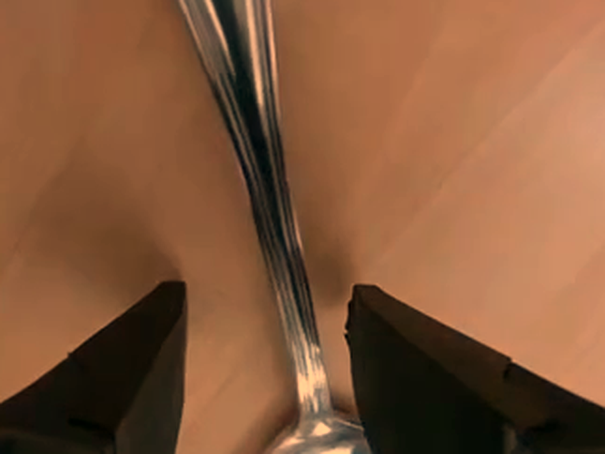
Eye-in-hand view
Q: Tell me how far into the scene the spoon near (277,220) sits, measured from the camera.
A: 10.1 cm
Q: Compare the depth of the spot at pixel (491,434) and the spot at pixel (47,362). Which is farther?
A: the spot at pixel (47,362)
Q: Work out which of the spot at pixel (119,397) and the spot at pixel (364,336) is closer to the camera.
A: the spot at pixel (119,397)
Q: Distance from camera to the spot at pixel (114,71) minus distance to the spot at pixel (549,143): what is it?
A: -2.4 cm
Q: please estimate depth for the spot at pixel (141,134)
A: 8.7 cm
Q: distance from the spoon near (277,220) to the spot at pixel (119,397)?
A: 4.5 cm
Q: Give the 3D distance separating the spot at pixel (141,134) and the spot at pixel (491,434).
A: 5.8 cm
